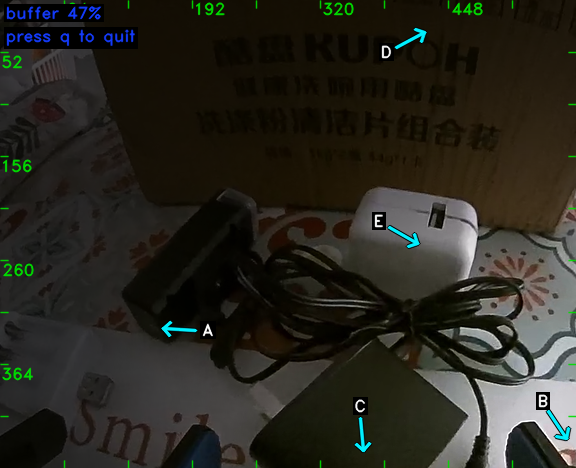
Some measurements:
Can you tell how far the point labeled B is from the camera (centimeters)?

10.1

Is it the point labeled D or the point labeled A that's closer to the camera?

point labeled D

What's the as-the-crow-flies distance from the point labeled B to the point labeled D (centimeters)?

15.6

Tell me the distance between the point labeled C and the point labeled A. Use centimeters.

9.4

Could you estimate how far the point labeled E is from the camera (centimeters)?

12.2

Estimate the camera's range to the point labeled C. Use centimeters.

8.7

